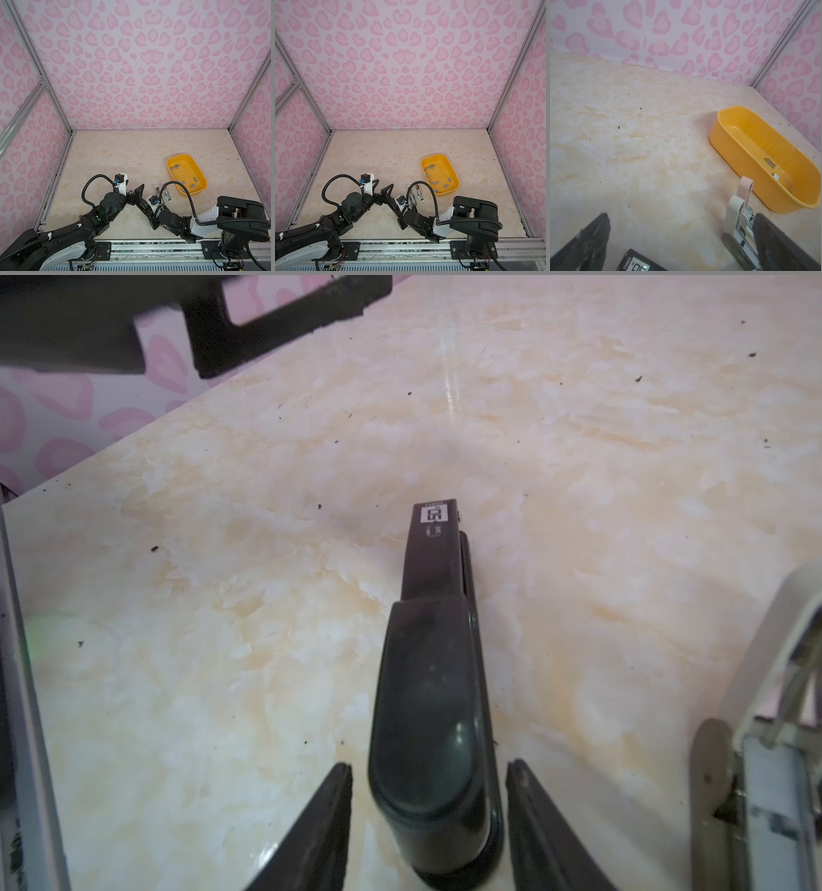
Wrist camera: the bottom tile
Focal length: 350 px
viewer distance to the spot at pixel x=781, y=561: 6.1 in
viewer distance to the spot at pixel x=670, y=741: 5.0 in
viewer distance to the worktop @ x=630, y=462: 8.4 in
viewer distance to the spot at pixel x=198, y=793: 6.1 in
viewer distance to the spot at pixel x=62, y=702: 7.9 in
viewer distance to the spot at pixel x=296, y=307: 4.9 in
